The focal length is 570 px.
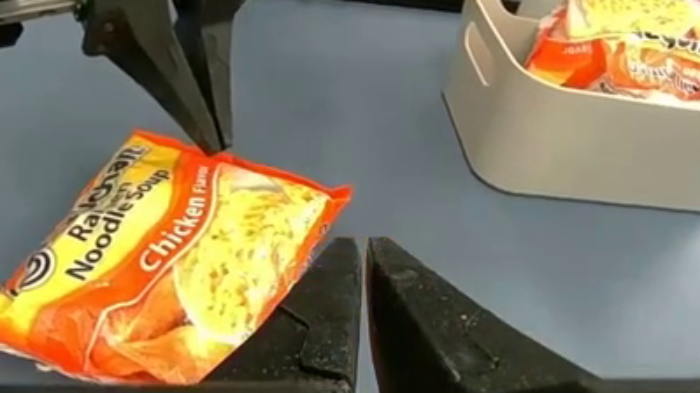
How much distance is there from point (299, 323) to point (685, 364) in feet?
0.936

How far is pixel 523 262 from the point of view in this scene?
0.317m

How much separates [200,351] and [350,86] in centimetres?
25.3

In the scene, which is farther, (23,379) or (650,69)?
(650,69)

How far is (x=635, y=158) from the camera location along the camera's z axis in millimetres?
337

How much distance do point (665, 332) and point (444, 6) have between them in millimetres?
344

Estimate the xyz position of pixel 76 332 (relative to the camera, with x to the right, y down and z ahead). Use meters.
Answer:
(-0.093, 0.046, 0.191)

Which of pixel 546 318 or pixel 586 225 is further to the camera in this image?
pixel 586 225

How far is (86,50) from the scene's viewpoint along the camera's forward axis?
246 mm

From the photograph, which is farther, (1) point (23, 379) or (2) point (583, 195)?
(2) point (583, 195)

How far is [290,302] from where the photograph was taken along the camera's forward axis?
78 mm

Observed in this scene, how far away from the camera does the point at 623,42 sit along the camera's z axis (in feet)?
1.011

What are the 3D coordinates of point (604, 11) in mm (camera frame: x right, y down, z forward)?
(168, -123, 381)

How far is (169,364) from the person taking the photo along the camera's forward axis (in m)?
0.190

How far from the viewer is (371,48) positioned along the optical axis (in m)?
0.454

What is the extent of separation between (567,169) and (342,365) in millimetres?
308

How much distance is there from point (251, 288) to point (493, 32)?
0.683ft

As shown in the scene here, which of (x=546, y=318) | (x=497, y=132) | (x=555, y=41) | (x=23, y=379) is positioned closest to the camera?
(x=23, y=379)

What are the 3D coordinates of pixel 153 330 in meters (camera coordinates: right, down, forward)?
(-0.068, 0.046, 0.195)

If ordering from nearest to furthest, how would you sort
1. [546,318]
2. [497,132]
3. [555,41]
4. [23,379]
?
[23,379], [546,318], [497,132], [555,41]

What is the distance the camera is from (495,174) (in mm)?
348

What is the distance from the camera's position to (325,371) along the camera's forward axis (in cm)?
6.1
